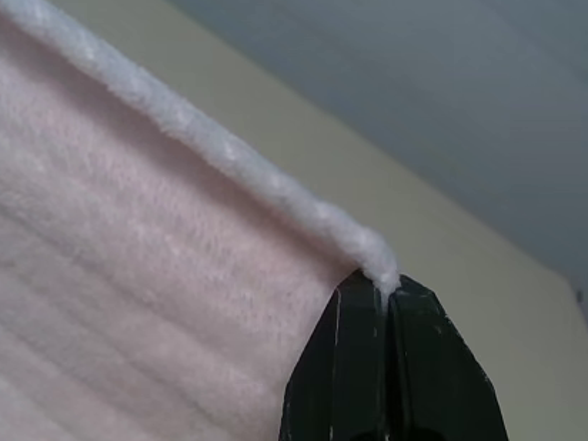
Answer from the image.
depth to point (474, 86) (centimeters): 115
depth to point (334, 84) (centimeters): 121
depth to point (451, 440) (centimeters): 7
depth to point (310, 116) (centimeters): 86
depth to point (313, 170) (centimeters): 68
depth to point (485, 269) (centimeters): 75
